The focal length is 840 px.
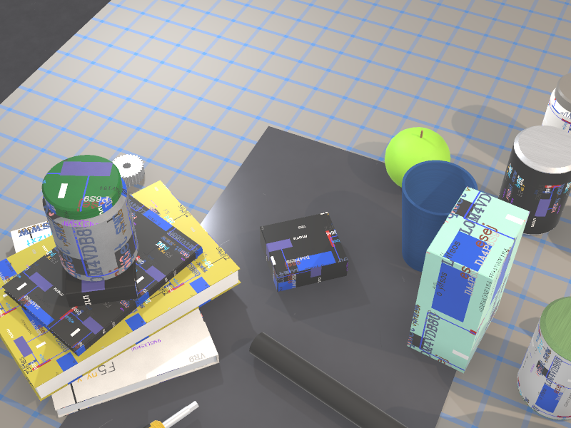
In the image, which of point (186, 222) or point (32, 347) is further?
point (186, 222)

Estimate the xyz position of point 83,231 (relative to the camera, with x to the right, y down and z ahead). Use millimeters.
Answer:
(-185, 16, 771)

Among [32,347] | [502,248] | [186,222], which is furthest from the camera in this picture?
[186,222]

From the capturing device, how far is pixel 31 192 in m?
1.016

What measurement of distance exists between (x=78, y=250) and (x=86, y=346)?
0.320 ft

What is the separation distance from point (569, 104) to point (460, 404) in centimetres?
35.4

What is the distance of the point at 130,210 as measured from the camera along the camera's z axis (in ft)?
2.661

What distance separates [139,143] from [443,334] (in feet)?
1.544

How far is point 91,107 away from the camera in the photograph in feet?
3.668

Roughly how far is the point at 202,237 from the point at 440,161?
26.8cm

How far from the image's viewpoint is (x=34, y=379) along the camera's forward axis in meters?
0.800

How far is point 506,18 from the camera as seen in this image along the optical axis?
124.9cm

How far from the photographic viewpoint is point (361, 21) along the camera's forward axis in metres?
1.244

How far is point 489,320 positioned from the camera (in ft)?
2.853

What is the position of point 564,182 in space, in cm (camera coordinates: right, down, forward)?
(30.0, -3.4, 90.5)

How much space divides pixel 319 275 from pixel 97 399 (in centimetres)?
26.6

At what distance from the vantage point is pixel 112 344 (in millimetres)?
831

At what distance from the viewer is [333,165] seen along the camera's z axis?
3.433ft

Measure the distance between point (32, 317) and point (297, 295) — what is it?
10.91 inches

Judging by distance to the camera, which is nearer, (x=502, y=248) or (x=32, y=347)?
(x=502, y=248)

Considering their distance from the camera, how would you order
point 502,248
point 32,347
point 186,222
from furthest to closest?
point 186,222, point 32,347, point 502,248

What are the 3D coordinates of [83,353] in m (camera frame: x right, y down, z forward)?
(-0.197, 0.136, 0.819)

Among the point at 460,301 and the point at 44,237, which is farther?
the point at 44,237
